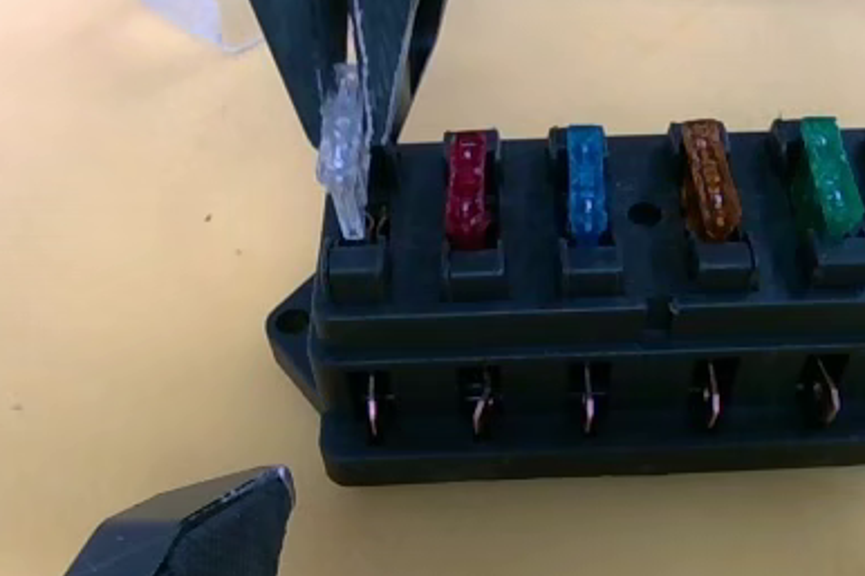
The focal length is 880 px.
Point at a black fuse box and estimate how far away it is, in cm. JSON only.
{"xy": [650, 348], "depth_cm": 11.8}
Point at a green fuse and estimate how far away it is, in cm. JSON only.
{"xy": [825, 187], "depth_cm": 11.6}
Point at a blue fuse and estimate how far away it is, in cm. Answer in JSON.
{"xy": [586, 142], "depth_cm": 12.2}
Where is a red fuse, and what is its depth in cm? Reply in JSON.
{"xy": [467, 198], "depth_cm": 11.7}
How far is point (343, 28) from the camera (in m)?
0.113
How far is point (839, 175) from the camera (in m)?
0.117
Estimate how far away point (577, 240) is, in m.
0.116
